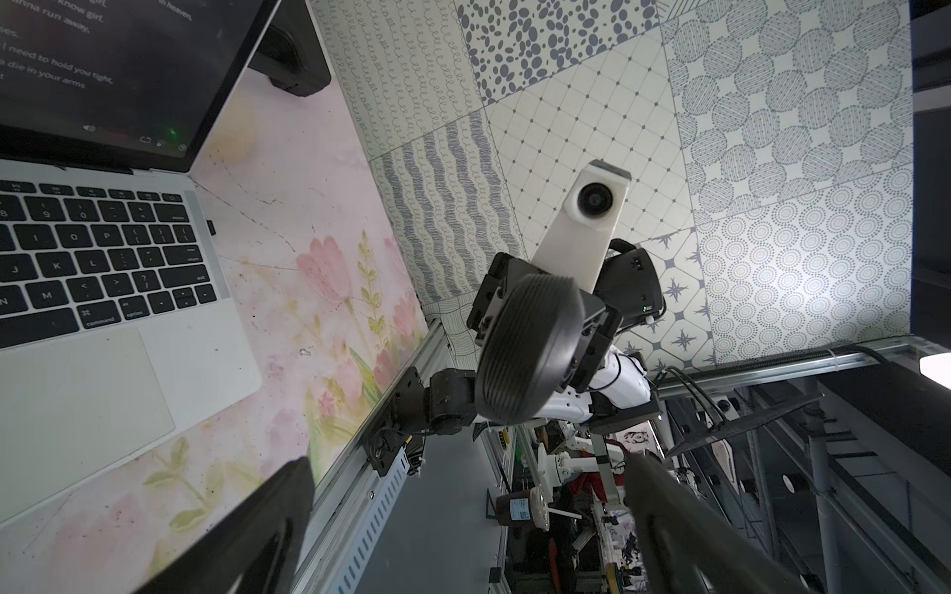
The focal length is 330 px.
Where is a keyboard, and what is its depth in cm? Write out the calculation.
Pixel: (100, 252)
Edge pixels: (108, 188), (108, 324)
Size in pixels = 324 − 188 = 136 px
Actual size ≈ 10.4 cm
Distance = focal length × actual size ÷ size in pixels = 330 × 10.4 ÷ 136 = 25.2 cm
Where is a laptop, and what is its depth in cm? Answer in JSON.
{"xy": [127, 357], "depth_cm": 25.5}
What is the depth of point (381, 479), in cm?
50.0
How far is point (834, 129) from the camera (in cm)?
59.0
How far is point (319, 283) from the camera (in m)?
0.485
